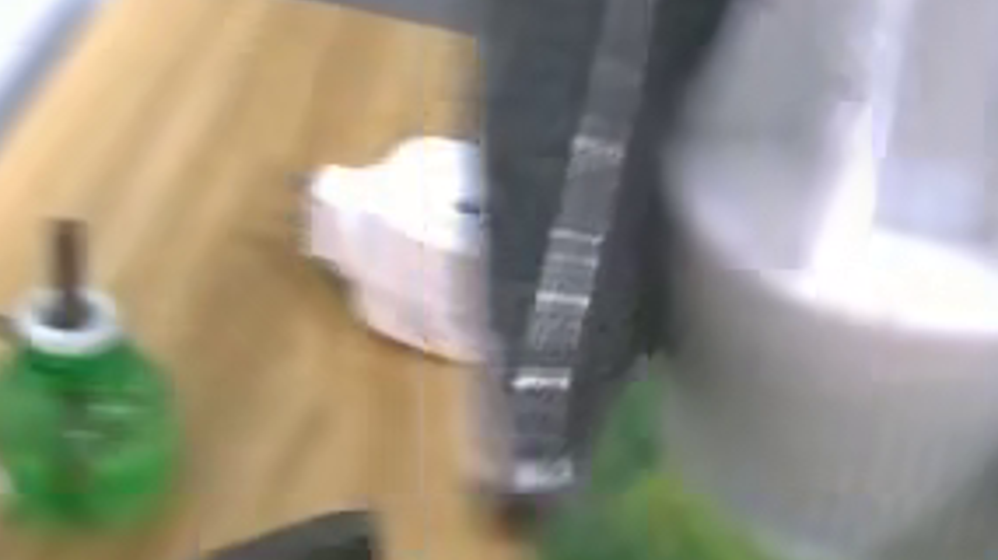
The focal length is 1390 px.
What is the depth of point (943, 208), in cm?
6.6
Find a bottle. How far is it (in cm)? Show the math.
Position in the image: (75, 418)
Endpoints: (78, 229), (78, 526)
Size in pixels = 526 - 229 = 297 px
Physical size ~ 7.1 cm
Distance = focal length * physical size / size in pixels = 1390 * 7.1 / 297 = 33.2 cm
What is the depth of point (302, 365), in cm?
39.4
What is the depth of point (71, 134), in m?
0.444
